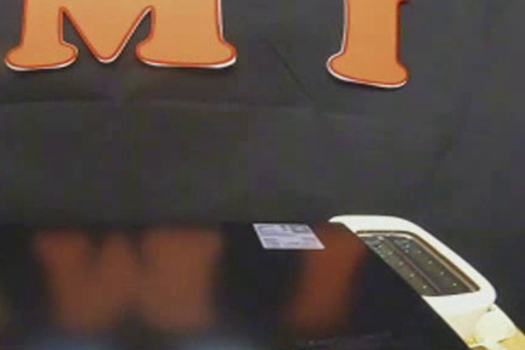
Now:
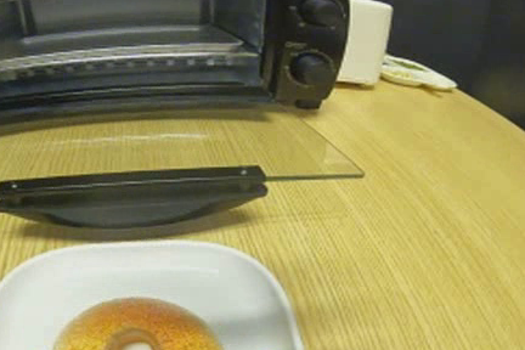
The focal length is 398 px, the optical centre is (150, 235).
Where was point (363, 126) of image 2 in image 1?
out of view
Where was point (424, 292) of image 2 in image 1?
out of view
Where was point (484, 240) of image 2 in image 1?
out of view
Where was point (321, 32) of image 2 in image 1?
out of view
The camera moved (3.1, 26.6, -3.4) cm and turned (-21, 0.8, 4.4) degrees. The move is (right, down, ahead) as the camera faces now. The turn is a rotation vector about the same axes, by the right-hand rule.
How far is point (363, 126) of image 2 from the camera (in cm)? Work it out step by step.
Match in image 1: out of view, so can't triangulate
Depth by eye ≈ 34.3 cm
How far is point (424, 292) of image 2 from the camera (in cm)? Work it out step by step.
Match in image 1: out of view, so can't triangulate
Depth by eye ≈ 19.5 cm
